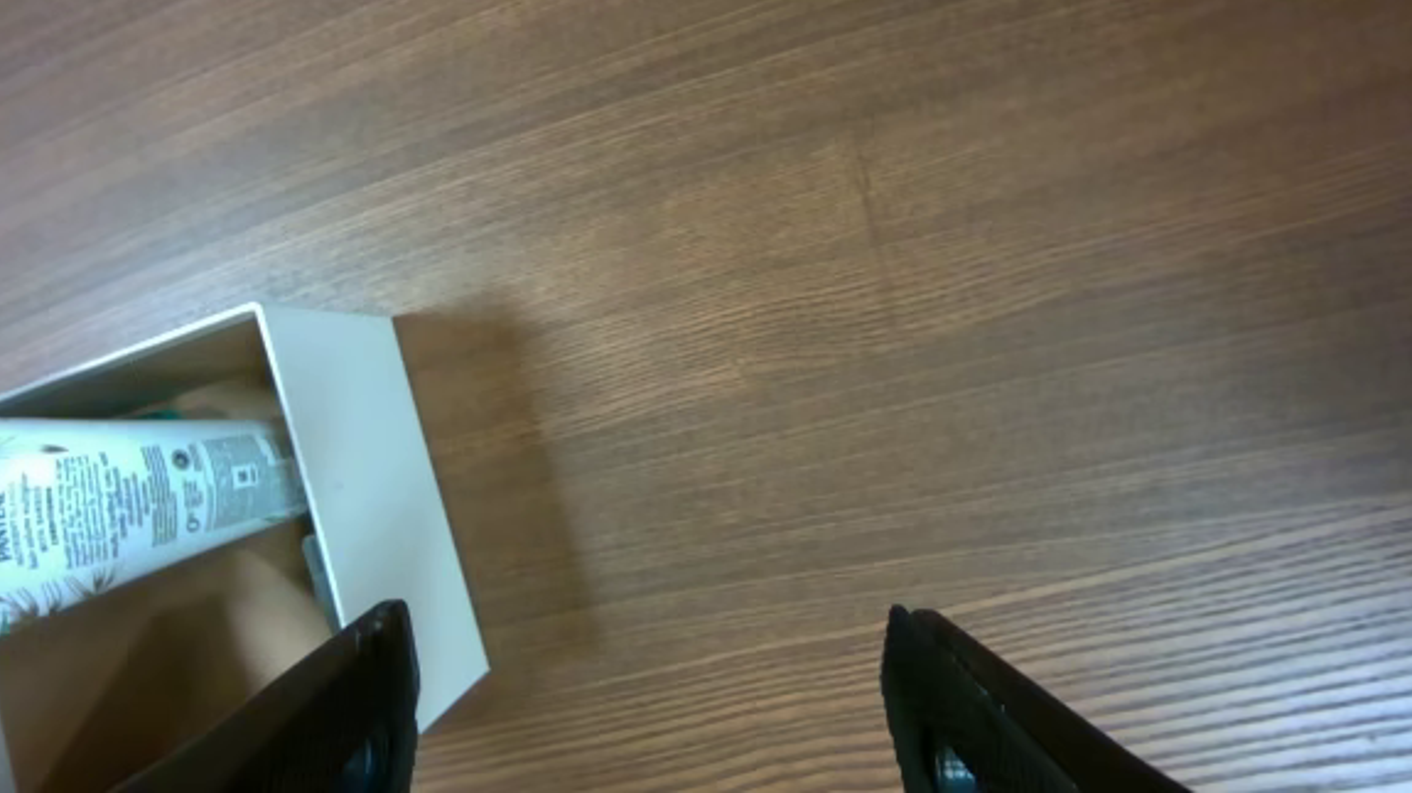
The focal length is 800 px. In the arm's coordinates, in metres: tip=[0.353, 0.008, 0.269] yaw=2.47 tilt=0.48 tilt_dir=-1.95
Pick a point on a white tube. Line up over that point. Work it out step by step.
White tube: pixel (47, 509)
Spot straight below the gripper: (763, 445)
Error right in the picture ~ -0.205 m
Error up in the picture ~ -0.009 m
Picture right, in the arm's axes = (cos(yaw), sin(yaw)) = (cos(2.47), sin(2.47)) = (-0.783, 0.622)
Picture up, in the arm's axes = (-sin(yaw), cos(yaw)) = (-0.622, -0.783)
Move = error right * picture right + error up * picture up = -0.205 * (-0.783, 0.622) + (-0.009) * (-0.622, -0.783) = (0.166, -0.120) m
New position = tip + move = (0.353, 0.008) + (0.166, -0.120) = (0.519, -0.112) m
Length of the move = sqrt(0.166**2 + (-0.120)**2) = 0.205 m
Already lined up (within 0.02 m)? 0.205 >= 0.02, so no
